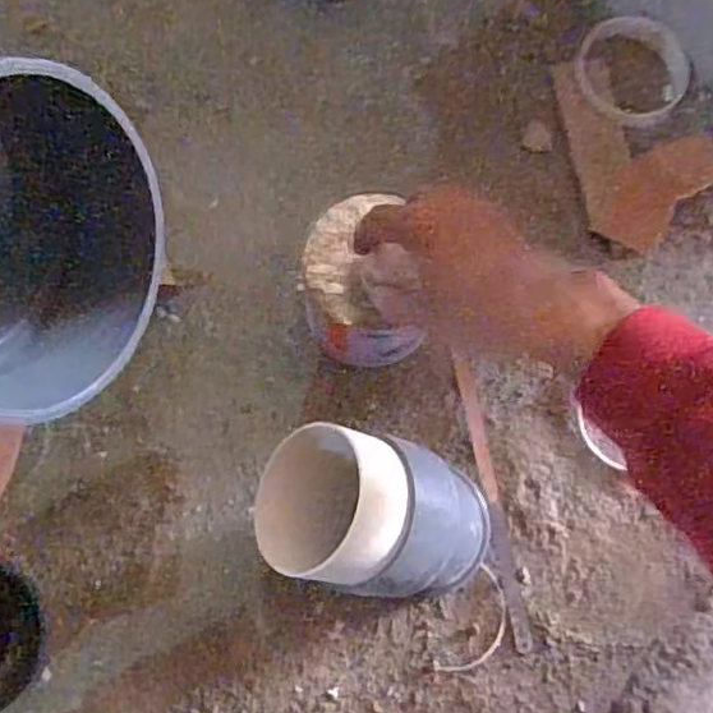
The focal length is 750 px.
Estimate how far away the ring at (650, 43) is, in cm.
61.1
